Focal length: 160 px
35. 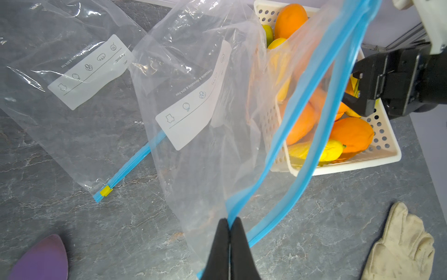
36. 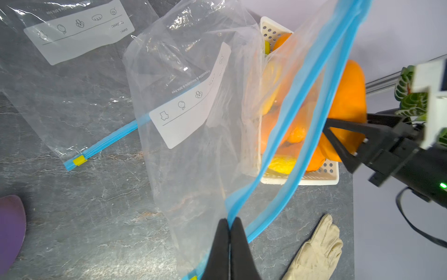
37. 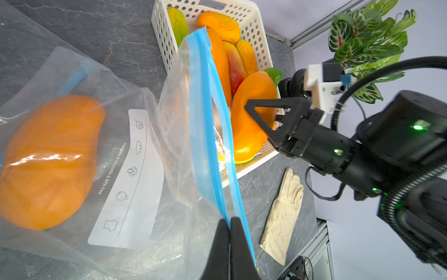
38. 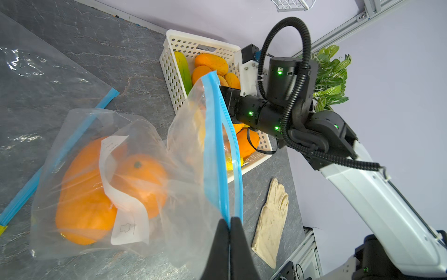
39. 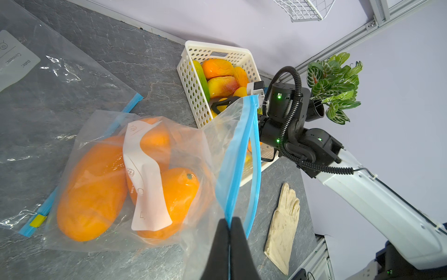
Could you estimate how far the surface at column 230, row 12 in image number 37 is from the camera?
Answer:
35.7 centimetres
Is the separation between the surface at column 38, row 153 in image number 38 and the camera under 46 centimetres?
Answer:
yes
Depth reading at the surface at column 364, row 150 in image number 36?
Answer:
18.3 centimetres
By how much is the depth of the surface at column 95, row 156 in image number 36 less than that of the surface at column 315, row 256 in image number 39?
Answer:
37.5 centimetres
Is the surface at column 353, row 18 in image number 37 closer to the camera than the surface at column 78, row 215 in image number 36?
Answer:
no
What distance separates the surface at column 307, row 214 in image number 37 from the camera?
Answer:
59.6 centimetres
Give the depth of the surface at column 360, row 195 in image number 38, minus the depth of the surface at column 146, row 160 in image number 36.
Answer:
-7.5 centimetres
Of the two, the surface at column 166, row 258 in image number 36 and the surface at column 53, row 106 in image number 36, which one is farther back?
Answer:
the surface at column 166, row 258 in image number 36
